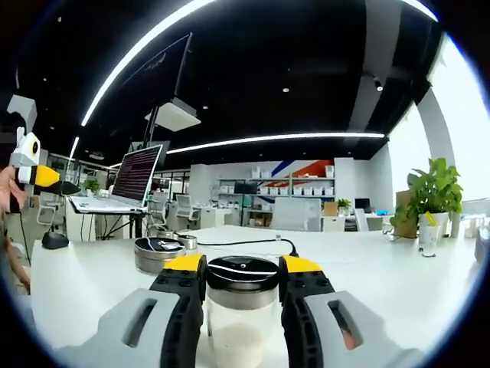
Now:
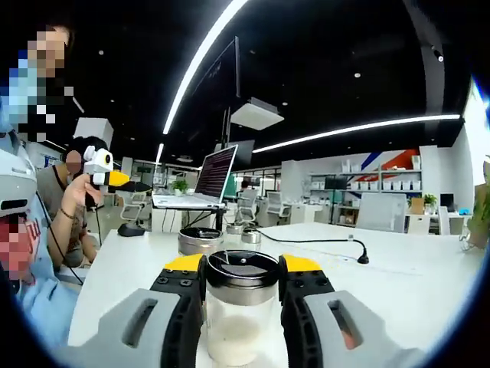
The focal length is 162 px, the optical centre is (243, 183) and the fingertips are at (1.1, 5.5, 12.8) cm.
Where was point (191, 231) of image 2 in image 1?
[148, 244]
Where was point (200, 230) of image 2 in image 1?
[161, 240]
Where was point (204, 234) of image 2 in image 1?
[165, 246]
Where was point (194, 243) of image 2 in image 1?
[156, 258]
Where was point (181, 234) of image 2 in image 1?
[137, 247]
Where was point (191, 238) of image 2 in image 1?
[153, 252]
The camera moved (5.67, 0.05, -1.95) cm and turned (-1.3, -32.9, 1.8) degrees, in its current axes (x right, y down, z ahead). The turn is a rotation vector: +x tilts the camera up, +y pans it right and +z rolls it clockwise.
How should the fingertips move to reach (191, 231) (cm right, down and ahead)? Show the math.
Same point in image 1: (148, 244)
Lens distortion: too large to triangulate
Estimated depth ≈ 18.2 cm
Right of the camera ≈ -6.3 cm
Down from the camera ≈ 5.9 cm
Offset = (right, down, depth) − fingertips = (-6.3, 5.9, 18.2) − (1.1, 5.5, 12.8) = (-7.4, 0.4, 5.4) cm
Between the fingers? no
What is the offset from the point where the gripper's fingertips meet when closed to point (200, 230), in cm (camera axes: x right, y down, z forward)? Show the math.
Same point in image 1: (161, 240)
Lens distortion: too large to triangulate
Estimated depth ≈ 19.0 cm
Right of the camera ≈ -5.3 cm
Down from the camera ≈ 5.8 cm
Offset = (right, down, depth) − fingertips = (-5.3, 5.8, 19.0) − (1.1, 5.5, 12.8) = (-6.4, 0.3, 6.2) cm
Between the fingers? no
